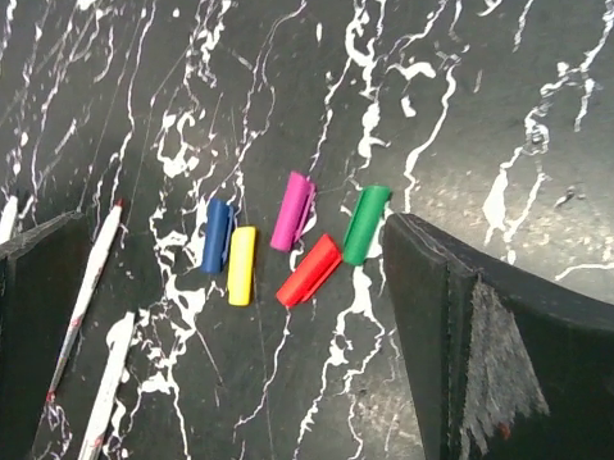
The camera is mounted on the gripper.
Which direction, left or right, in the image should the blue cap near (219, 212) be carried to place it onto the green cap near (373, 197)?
right
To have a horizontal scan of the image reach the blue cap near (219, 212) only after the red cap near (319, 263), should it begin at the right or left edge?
right
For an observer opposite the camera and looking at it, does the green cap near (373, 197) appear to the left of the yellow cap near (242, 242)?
yes
